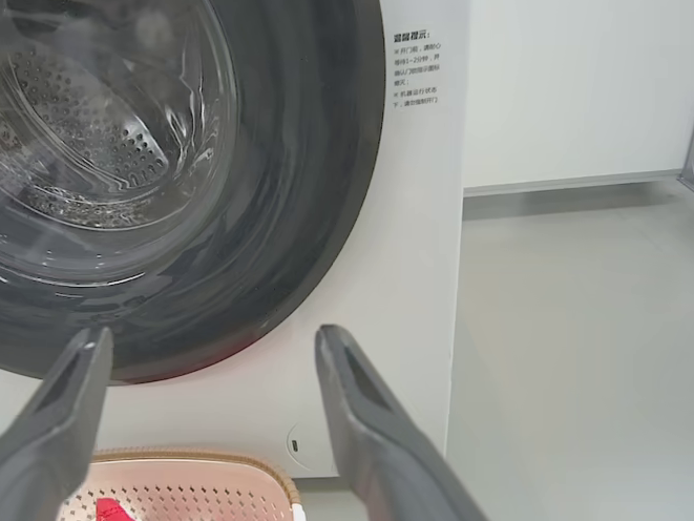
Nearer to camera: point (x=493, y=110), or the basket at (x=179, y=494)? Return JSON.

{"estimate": "basket at (x=179, y=494)"}

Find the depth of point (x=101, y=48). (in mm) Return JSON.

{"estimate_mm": 401}

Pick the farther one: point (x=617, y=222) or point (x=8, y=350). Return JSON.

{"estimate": "point (x=617, y=222)"}

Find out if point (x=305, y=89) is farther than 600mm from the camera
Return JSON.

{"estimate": false}

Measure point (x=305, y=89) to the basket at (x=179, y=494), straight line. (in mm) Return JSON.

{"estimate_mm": 404}

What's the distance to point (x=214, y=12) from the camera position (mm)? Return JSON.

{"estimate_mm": 369}

